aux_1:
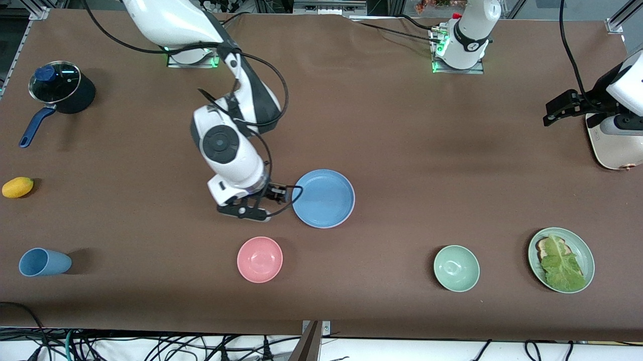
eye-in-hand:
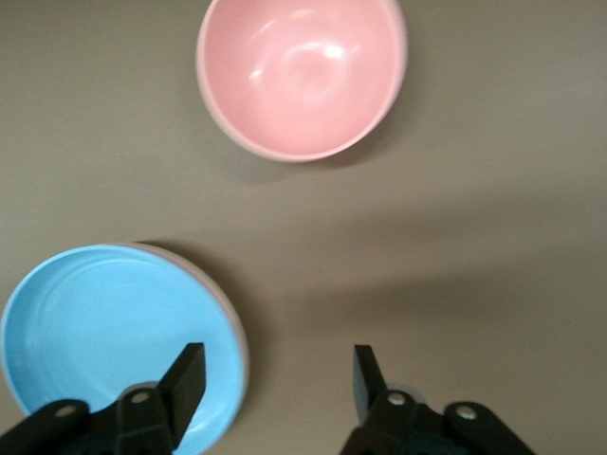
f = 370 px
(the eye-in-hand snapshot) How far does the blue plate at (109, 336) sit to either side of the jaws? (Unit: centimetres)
left by 16.3 centimetres
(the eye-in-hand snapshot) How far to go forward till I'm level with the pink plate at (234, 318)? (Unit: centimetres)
12.7 centimetres
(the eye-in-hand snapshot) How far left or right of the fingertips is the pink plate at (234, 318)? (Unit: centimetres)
left by 4.5 centimetres
